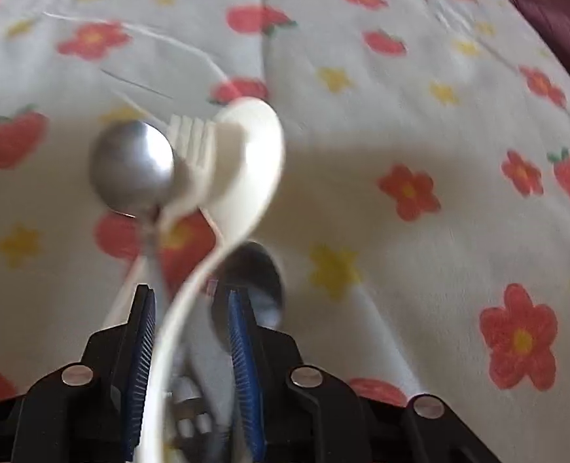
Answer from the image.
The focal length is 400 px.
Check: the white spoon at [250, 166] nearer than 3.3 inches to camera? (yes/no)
No
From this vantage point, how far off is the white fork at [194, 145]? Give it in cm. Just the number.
18.4
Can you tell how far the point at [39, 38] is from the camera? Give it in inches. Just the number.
9.7
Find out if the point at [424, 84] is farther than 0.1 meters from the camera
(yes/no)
Yes
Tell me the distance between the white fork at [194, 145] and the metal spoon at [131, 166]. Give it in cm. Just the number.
3.1
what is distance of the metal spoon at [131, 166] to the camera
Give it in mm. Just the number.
174
